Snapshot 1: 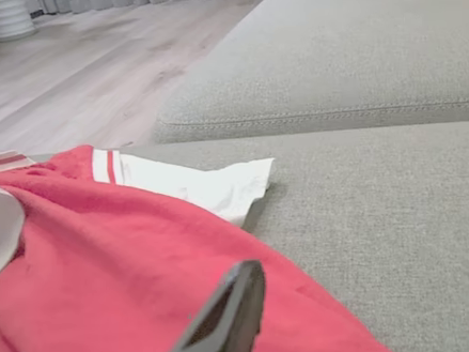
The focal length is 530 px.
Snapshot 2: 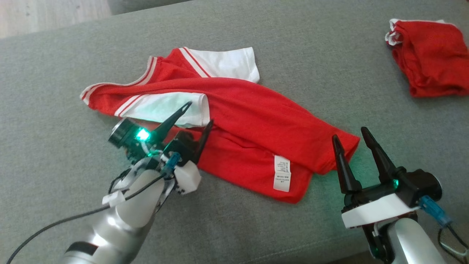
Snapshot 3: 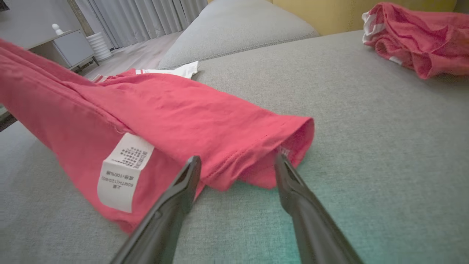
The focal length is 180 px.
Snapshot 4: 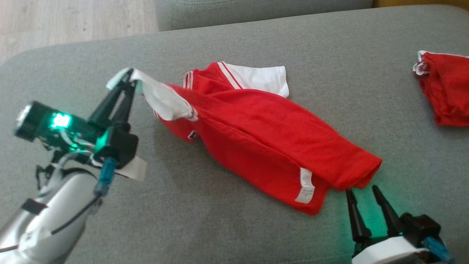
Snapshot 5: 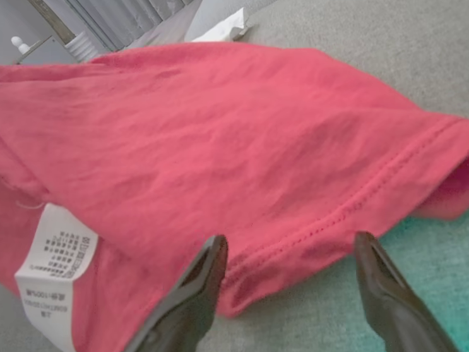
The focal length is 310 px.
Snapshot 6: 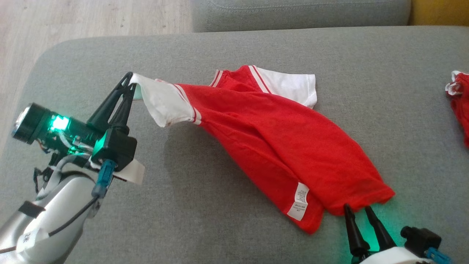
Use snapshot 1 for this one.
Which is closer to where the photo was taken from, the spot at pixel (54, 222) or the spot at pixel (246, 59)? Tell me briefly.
The spot at pixel (54, 222) is closer.
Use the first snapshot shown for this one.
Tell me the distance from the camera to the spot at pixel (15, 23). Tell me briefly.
Approximately 3.32 m.
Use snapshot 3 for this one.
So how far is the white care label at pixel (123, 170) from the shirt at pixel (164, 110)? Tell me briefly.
About 0.08 m apart.
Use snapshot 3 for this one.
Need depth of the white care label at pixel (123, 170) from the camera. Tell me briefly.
0.13 m from the camera.
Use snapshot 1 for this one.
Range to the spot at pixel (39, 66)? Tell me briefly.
That's 2.61 m.
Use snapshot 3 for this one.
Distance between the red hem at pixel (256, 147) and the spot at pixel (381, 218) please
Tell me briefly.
Around 0.09 m.
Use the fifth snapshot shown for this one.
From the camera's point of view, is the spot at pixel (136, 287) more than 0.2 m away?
Nope
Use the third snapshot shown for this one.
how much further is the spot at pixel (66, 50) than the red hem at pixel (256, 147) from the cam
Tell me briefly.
Just about 1.90 m.
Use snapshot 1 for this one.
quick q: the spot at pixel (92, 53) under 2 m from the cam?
Nope
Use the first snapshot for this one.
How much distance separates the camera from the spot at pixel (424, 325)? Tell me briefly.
About 0.20 m.
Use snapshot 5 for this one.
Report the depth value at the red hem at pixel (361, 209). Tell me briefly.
Around 0.10 m.
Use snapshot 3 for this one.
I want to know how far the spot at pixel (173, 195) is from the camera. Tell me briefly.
0.08 m or so.
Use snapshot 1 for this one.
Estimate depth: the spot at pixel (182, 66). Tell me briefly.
2.23 m or so.
